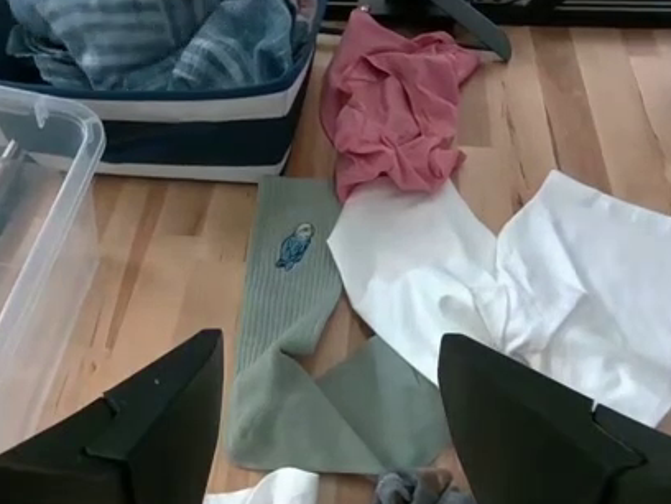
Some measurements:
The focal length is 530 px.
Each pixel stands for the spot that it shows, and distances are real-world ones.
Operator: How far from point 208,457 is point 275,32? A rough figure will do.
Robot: Approx. 40 cm.
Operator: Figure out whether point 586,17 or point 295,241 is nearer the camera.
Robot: Point 295,241.
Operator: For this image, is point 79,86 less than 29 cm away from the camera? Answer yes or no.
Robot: No.
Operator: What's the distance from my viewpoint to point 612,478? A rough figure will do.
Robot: Approx. 6 cm.
